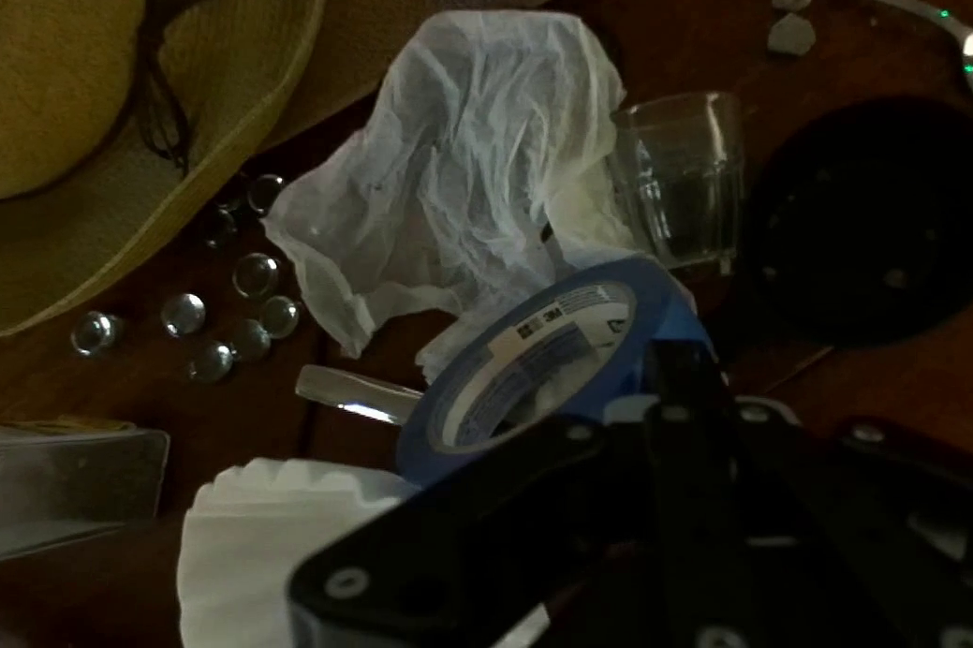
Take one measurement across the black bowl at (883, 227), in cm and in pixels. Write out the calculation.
Actual size ≈ 8.6 cm
Edge pixels: (793, 135), (966, 308)
Size in pixels = sqrt((966 - 793)^2 + (308 - 135)^2) = 245 px
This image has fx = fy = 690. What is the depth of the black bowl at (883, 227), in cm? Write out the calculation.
Depth = focal length * actual size / size in pixels = 690 * 8.6 / 245 = 24.2 cm
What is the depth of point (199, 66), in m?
0.305
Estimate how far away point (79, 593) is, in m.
0.315
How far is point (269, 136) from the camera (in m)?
0.310
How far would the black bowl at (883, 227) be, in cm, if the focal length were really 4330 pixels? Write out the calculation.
Depth = focal length * actual size / size in pixels = 4330 * 8.6 / 245 = 152.0 cm
